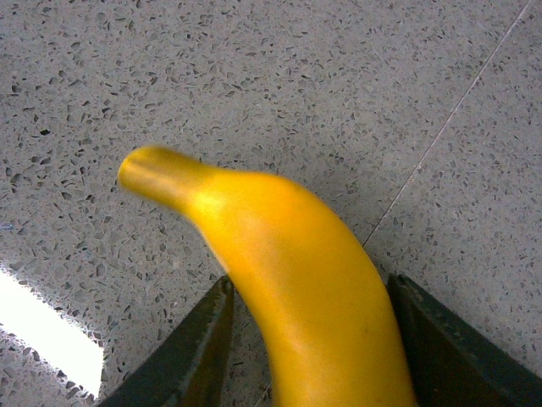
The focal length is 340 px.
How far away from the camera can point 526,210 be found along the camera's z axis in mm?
148

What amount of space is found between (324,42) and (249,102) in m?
0.046

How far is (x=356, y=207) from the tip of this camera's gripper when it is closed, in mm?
44

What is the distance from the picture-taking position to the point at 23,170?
107 mm

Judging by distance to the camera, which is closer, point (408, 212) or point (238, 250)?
point (238, 250)

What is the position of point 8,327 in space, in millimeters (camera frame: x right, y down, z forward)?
(-76, 35, 97)

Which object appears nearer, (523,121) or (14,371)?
(14,371)

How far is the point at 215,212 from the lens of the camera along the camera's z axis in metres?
0.093

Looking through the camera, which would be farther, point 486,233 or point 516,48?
point 516,48

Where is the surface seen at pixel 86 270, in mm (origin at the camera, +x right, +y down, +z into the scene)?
(-58, 20, 104)

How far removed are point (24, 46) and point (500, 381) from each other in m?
0.164

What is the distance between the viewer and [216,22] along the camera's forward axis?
0.443ft

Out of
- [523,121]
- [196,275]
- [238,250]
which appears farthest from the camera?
[523,121]

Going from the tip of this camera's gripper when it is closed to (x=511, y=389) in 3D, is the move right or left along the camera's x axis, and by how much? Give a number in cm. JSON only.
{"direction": "right", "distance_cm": 3.4}

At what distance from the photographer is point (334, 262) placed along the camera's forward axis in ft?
0.286

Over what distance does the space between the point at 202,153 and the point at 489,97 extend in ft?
0.454

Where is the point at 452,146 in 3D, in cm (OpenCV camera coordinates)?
(7.9, -2.7, 14.7)

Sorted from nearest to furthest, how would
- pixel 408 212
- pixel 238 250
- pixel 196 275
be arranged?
1. pixel 238 250
2. pixel 196 275
3. pixel 408 212

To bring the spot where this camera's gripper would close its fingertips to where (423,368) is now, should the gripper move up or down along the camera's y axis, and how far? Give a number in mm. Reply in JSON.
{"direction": "down", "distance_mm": 17}

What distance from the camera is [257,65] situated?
134 mm

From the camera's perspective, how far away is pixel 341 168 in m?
0.132

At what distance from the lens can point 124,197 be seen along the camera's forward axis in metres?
0.112

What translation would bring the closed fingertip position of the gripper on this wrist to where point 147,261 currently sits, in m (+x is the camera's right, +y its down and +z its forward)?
(-0.048, -0.005, 0.008)

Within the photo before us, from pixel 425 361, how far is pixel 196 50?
0.128 metres

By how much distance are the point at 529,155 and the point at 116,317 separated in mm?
186

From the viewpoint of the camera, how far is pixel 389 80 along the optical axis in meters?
0.148
